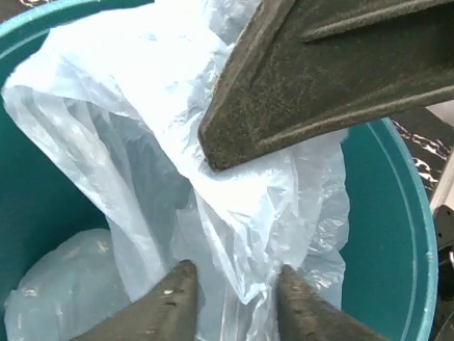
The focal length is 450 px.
Prompt: Should you shift left or right to be lined up with the trash bag at <108, 95>?
Response: It's left for the trash bag at <108, 95>.

Prompt: How much further along its pointing direction must the tool tip go to reach the level of the trash bag at <108, 95>?
Response: 1.2 centimetres along the approach axis.

